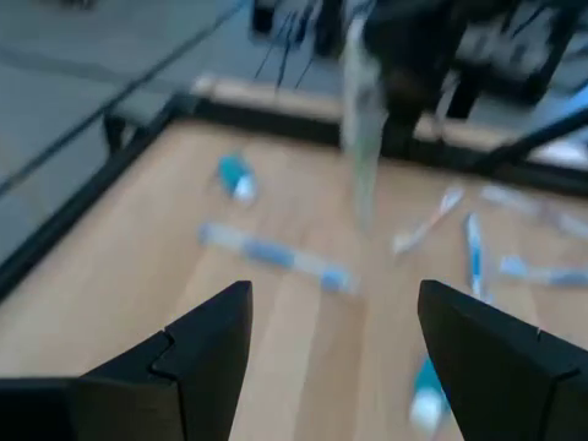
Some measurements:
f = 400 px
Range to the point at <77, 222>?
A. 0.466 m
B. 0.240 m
A
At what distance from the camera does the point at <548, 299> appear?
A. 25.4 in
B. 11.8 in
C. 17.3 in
C
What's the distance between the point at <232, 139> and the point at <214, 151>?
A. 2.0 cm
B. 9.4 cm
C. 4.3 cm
C
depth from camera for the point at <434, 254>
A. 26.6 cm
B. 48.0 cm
B
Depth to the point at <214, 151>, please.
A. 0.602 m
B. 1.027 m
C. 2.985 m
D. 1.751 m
A
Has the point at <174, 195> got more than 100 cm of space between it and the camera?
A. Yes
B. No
B
